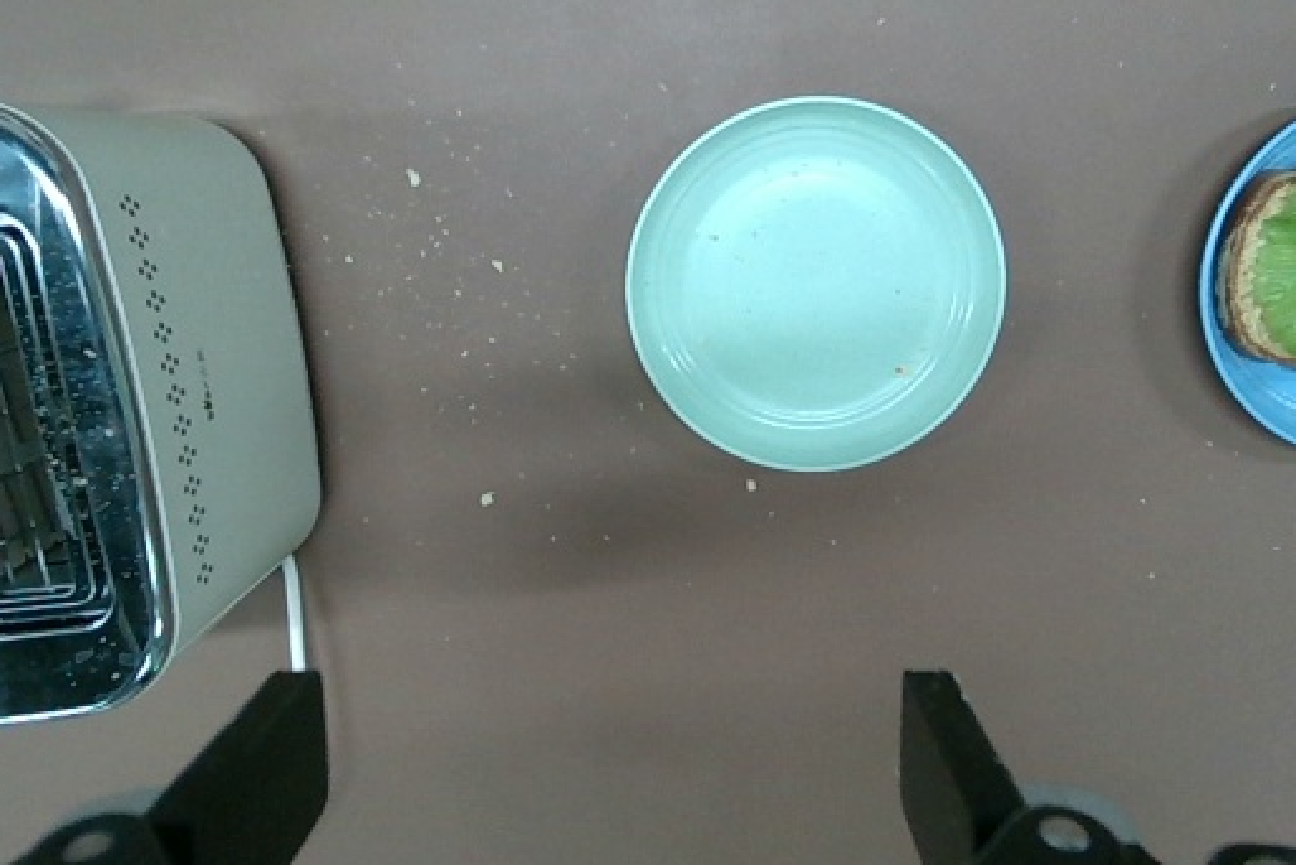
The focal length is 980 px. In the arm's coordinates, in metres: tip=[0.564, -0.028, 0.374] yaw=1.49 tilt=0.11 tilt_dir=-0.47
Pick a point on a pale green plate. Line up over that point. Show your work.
Pale green plate: at (818, 281)
Spot straight below the gripper: (689, 303)
Offset right in the picture ≈ 0.070 m
Offset up in the picture ≈ 0.011 m
Picture right, in the arm's axes = (cos(yaw), sin(yaw)) = (cos(1.49), sin(1.49)) = (0.081, 0.997)
Picture up, in the arm's axes = (-sin(yaw), cos(yaw)) = (-0.997, 0.081)
Move = offset right · picture right + offset up · picture up = 0.070 · (0.081, 0.997) + 0.011 · (-0.997, 0.081) = (-0.005, 0.071) m
Goal = tip + move = (0.564, -0.028) + (-0.005, 0.071) = (0.559, 0.043) m
Distance to move = √((-0.005)² + 0.071²) = 0.071 m
Lined up already (within 0.02 m)? 0.071 ≥ 0.02, so no
